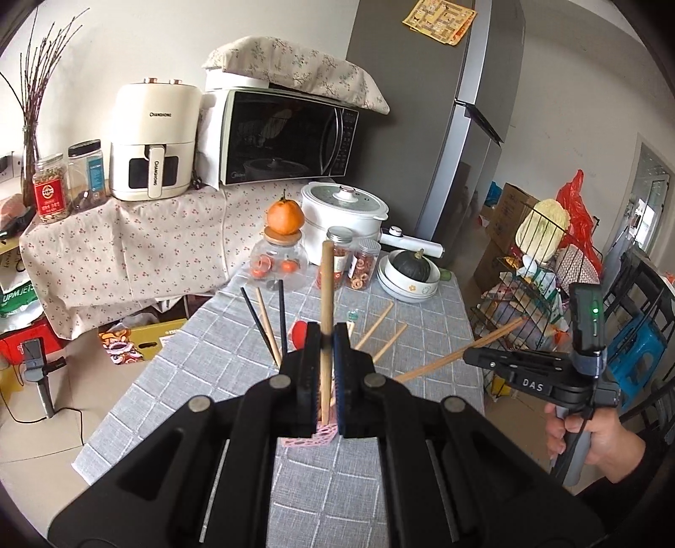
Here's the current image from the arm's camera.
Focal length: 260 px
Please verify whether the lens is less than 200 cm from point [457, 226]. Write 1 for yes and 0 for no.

1

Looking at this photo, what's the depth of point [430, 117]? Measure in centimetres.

74.1 cm

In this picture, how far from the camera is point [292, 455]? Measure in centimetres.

28.5 cm

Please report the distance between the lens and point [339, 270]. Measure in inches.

22.9 in

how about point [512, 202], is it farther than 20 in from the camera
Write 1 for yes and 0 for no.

1

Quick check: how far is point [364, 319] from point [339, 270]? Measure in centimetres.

12.1 cm

